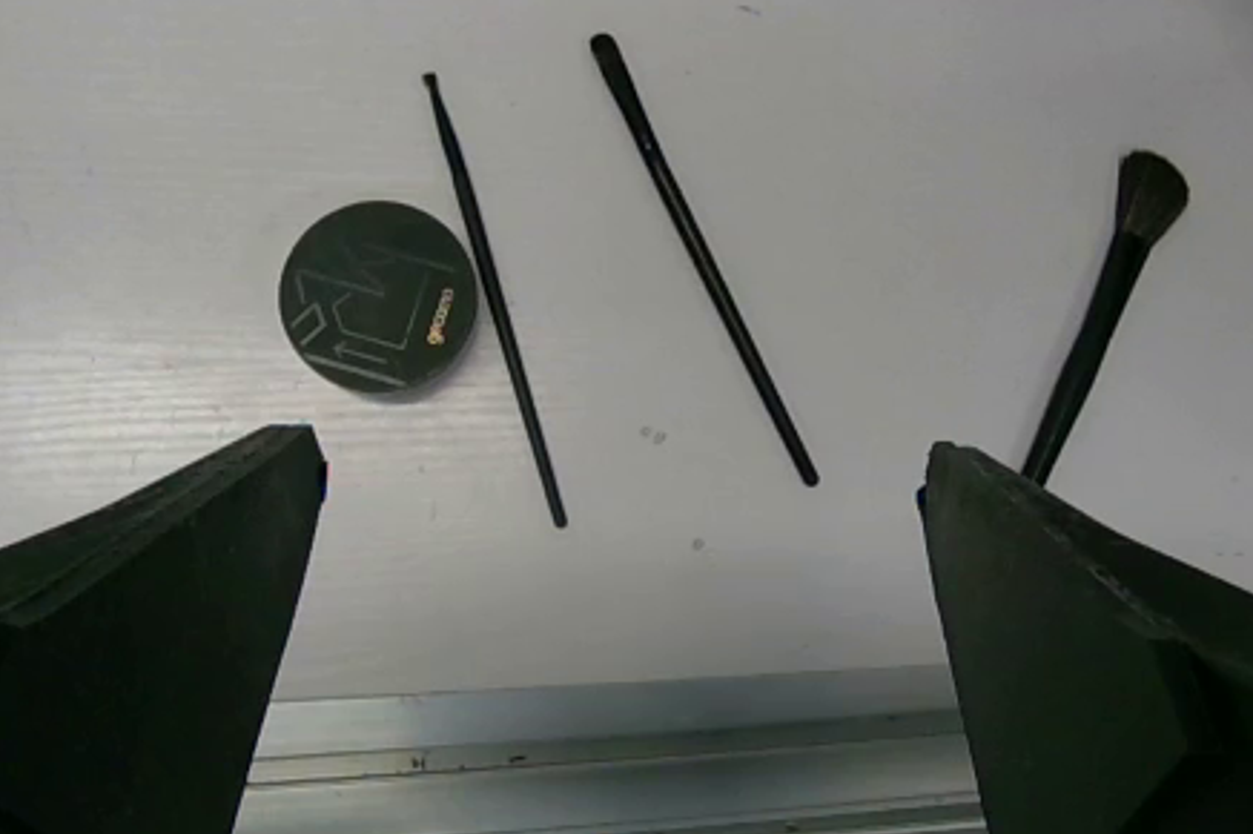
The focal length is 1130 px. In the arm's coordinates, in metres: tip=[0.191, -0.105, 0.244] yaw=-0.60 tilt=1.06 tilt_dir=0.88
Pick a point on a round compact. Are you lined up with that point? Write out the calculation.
Round compact: pixel (377, 296)
Spot straight below the gripper: (531, 501)
Offset right in the picture ≈ -0.051 m
Offset up in the picture ≈ 0.062 m
Picture right, in the arm's axes = (cos(yaw), sin(yaw)) = (cos(-0.60), sin(-0.60)) = (0.825, -0.565)
Picture up, in the arm's axes = (-sin(yaw), cos(yaw)) = (0.565, 0.825)
Move = offset right × picture right + offset up × picture up = -0.051 × (0.825, -0.565) + 0.062 × (0.565, 0.825) = (-0.007, 0.080) m
Goal = tip + move = (0.191, -0.105) + (-0.007, 0.080) = (0.184, -0.025) m
Length of the move = √((-0.007)² + 0.080²) = 0.080 m
Lined up (within 0.02 m)? 0.080 ≥ 0.02, so no
